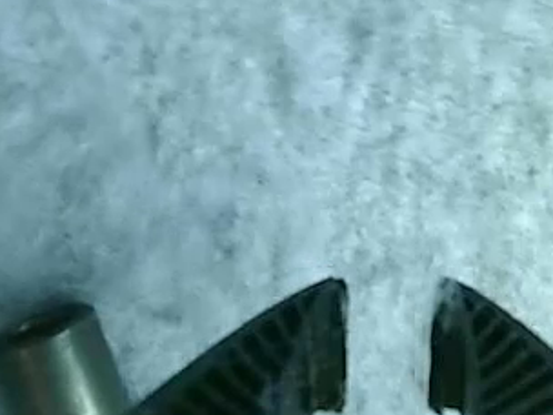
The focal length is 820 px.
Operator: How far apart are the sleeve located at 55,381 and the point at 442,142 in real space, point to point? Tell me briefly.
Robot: Just about 8.1 cm.
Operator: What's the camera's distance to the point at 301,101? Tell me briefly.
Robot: 15.2 cm.
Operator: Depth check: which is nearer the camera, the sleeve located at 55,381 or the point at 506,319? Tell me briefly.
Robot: The point at 506,319, it seems.
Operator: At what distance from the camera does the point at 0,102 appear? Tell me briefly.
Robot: Depth: 14.0 cm.
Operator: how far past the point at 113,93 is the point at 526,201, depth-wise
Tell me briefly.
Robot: It's 2.5 cm deeper.
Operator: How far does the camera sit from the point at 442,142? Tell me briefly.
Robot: The point at 442,142 sits about 16.1 cm away.
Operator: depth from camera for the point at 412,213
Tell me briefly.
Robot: Close to 16.3 cm.
